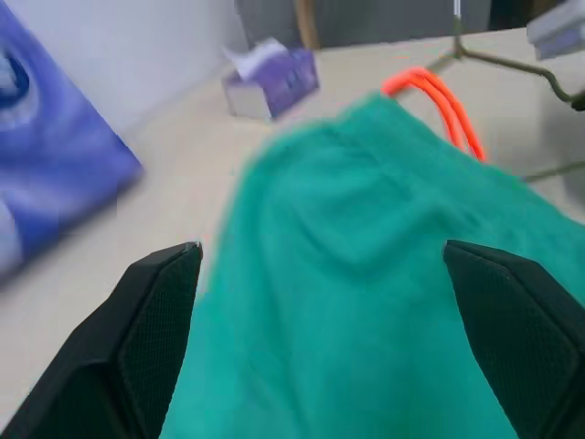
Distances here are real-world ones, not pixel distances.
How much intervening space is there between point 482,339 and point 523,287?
0.064ft

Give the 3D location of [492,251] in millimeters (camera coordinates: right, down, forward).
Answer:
(50, 7, 88)

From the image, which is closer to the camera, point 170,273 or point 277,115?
point 170,273

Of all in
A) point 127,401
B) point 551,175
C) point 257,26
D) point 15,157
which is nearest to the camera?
point 127,401

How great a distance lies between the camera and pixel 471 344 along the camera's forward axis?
88mm

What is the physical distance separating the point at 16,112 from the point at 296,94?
360 mm

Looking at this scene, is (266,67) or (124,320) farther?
(266,67)

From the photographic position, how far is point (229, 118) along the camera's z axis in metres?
0.608

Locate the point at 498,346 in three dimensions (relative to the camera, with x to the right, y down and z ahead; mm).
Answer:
(45, 27, 77)

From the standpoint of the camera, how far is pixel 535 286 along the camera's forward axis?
0.228ft

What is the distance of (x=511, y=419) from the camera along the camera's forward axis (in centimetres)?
7.3

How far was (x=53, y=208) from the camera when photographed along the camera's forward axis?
401 mm

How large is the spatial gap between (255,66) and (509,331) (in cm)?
53.2

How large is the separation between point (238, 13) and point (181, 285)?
93.5cm

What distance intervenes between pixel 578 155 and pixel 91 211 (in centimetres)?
50.7

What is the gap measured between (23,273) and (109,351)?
0.424m

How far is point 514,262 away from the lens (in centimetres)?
7.8

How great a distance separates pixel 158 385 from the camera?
72 millimetres

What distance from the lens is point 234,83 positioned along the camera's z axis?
0.541m

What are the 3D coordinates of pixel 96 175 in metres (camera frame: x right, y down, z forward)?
(-0.237, -0.056, 0.437)

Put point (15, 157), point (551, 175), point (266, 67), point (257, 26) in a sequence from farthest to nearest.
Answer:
1. point (257, 26)
2. point (266, 67)
3. point (15, 157)
4. point (551, 175)

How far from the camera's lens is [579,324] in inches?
2.37

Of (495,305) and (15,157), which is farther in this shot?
(15,157)
